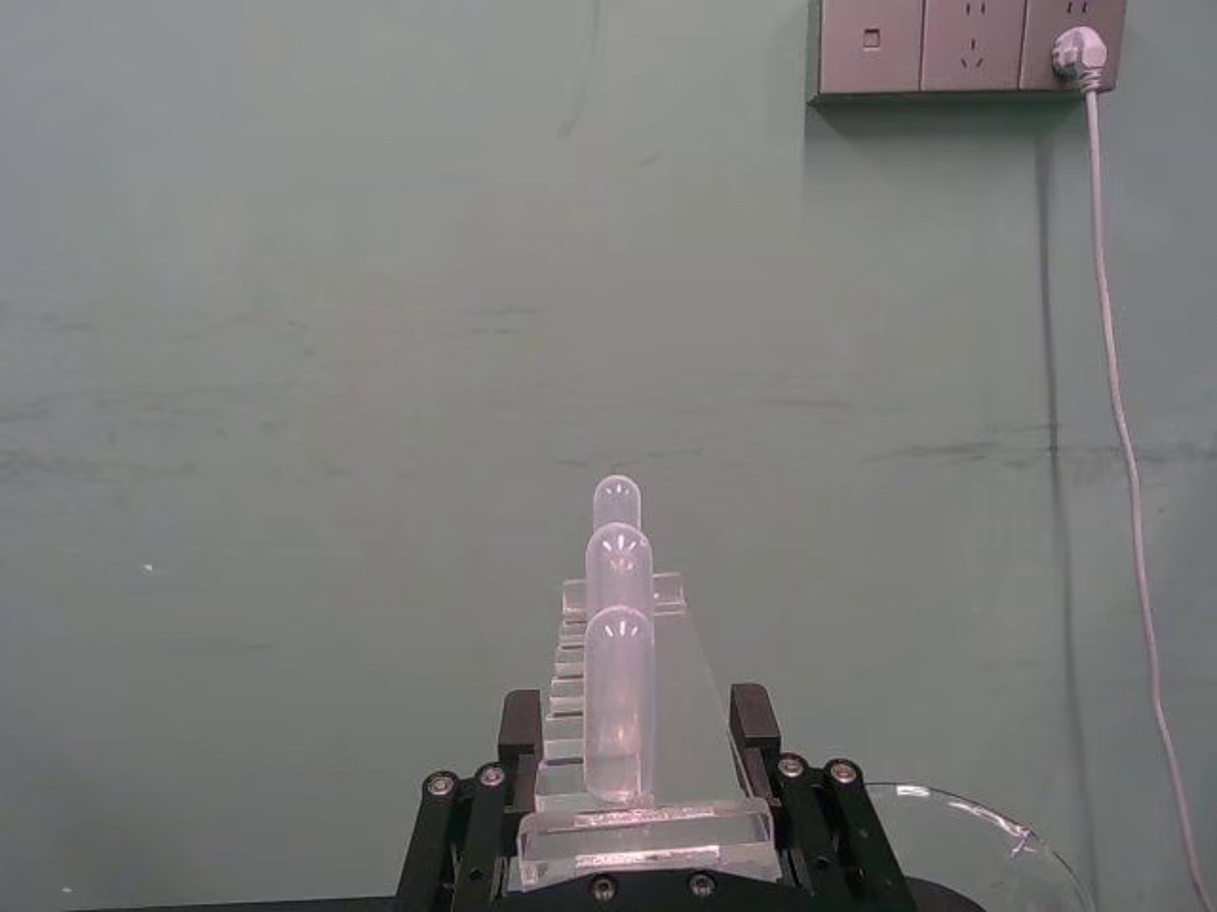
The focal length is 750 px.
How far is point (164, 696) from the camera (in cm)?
74.8
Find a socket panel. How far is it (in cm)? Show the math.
Location: (965, 46)
Edges: (809, 51), (1119, 51)
Apparent size = 1119 − 809 = 310 px
Actual size ≈ 25.5 cm
Depth = focal length × actual size / apparent size = 750 × 25.5 / 310 = 61.7 cm
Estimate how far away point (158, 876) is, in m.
0.791
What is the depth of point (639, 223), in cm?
66.3
